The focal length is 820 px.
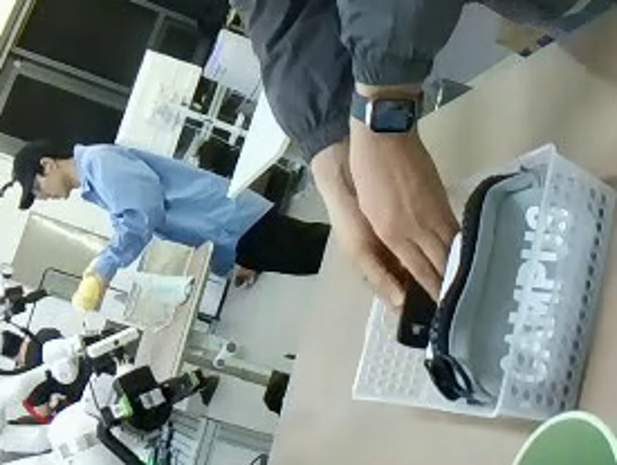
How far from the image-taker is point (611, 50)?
0.754 m

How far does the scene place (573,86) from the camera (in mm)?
822

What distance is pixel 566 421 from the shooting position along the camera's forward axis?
34.9 cm

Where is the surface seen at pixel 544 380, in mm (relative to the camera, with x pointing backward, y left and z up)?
(-587, -175, -110)

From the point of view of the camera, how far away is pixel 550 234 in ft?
1.976

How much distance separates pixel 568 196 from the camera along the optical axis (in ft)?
1.974

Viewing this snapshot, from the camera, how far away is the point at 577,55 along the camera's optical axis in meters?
0.825

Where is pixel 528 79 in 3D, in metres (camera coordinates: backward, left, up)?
(-0.938, -0.259, 0.183)

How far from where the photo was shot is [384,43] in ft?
1.992

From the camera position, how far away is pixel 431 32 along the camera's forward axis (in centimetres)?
60.3

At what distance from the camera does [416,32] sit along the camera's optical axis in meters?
0.597
